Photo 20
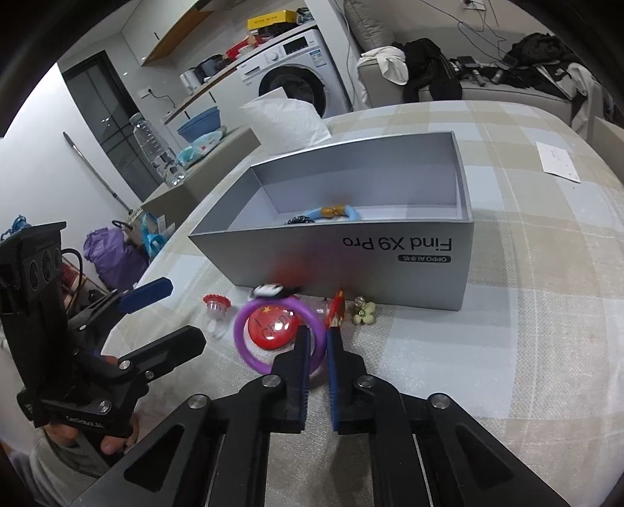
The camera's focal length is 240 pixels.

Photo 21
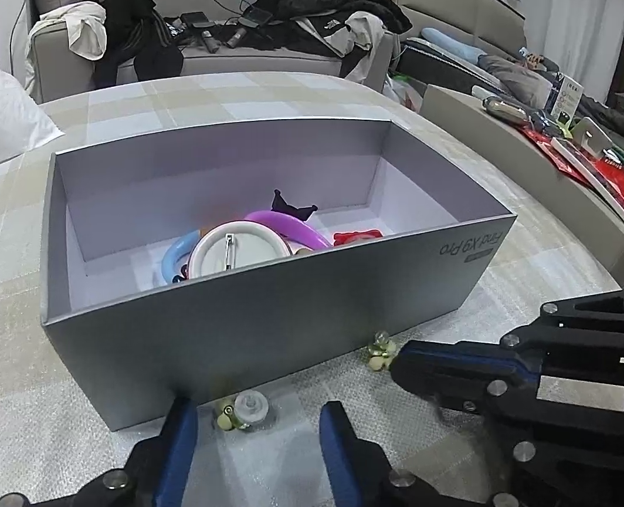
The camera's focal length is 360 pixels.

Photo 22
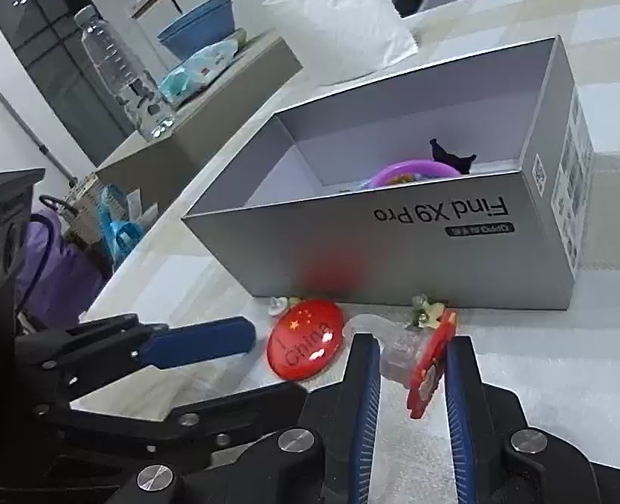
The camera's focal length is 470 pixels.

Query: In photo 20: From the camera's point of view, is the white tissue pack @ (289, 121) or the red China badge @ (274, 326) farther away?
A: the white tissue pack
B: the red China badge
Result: A
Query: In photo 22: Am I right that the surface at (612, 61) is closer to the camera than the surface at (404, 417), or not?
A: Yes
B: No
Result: B
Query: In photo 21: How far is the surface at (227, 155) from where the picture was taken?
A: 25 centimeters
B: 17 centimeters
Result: B
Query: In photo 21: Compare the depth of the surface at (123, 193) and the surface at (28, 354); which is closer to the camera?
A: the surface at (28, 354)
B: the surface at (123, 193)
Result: A
